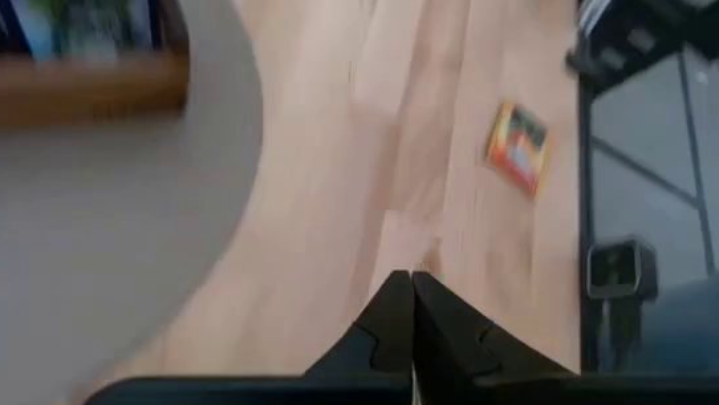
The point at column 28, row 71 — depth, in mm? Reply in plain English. From where the picture was taken, the point at column 28, row 71 is about 193mm away.
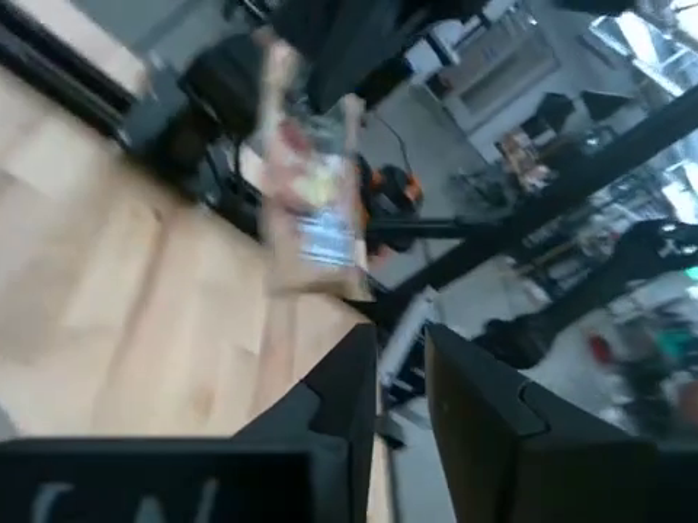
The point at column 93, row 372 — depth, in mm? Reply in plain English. From where the picture was taken, the point at column 93, row 372 is about 352mm away.
